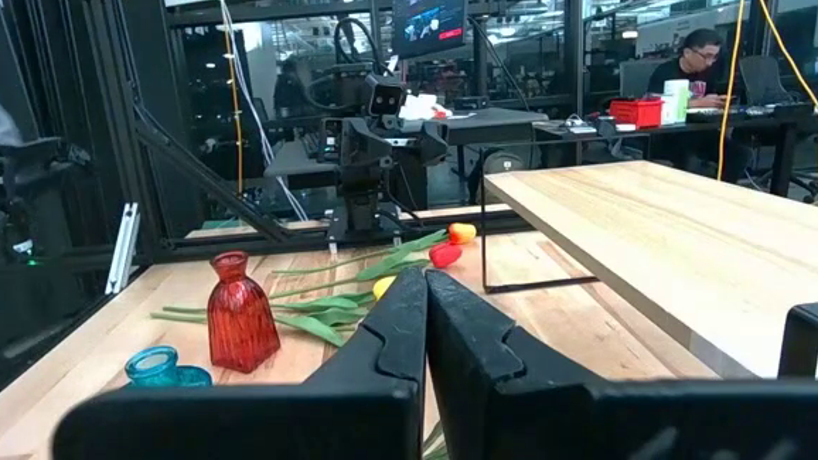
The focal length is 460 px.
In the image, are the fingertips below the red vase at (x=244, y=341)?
no

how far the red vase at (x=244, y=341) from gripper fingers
387 mm

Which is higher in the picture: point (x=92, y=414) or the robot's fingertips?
the robot's fingertips

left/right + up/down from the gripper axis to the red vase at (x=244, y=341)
150 mm left; 226 mm down

